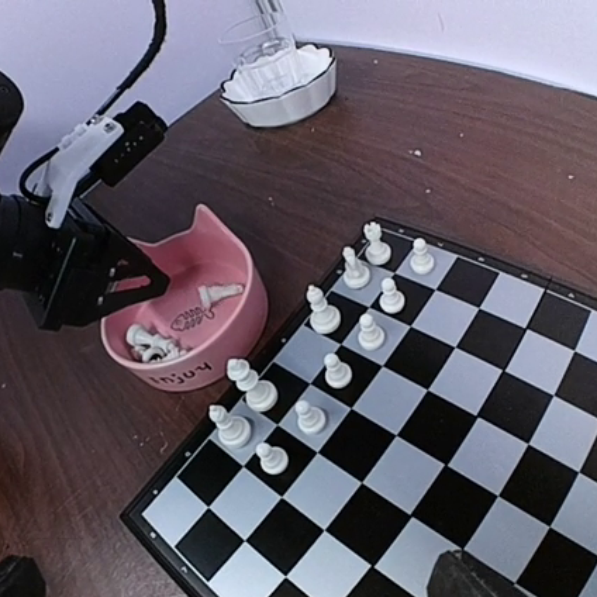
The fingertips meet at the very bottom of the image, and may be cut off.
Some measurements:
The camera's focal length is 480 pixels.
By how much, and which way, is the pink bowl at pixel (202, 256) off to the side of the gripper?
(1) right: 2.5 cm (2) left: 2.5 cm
2
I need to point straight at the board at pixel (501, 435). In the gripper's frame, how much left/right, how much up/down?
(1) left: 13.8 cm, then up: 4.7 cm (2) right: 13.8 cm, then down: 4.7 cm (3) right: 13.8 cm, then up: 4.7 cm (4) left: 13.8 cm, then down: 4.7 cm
2
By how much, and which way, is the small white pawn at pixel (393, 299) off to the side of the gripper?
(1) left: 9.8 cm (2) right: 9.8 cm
2
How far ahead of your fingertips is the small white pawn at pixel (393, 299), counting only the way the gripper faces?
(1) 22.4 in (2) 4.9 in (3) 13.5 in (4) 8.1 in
4
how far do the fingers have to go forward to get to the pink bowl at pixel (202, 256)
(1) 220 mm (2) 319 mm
2
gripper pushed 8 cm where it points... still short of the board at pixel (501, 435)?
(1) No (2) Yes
2
